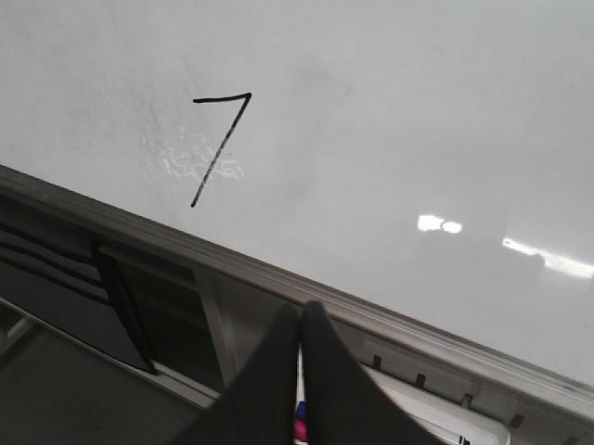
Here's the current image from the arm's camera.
camera to pixel (158, 207) distance pls
Give it in mm. Tell me briefly. -> In camera coordinates, pixel (158, 207) has a depth of 362 mm.
How far is pixel (267, 25) from me, looking through this camera, in mm? Tell me briefly. -> The camera is separated from pixel (267, 25) by 323 mm.
What depth does the camera see pixel (290, 253) at, in mm? Tell me briefly. -> Pixel (290, 253) appears at a camera distance of 322 mm.
Estimate the distance from the camera to the whiteboard at (390, 111). Give it in mm. Use a full sentence. -> Along the camera's viewing axis, the whiteboard at (390, 111) is 293 mm out.
Please verify whether the lens is less than 600 mm from pixel (374, 322). -> yes
If I'm looking through this camera, how far away is pixel (391, 24), in mm? Use a full sentence. -> Relative to the camera, pixel (391, 24) sits at a depth of 291 mm.
From this vantage point, how far off is pixel (514, 152), in mm? Tell me briefly. -> Along the camera's viewing axis, pixel (514, 152) is 267 mm out.
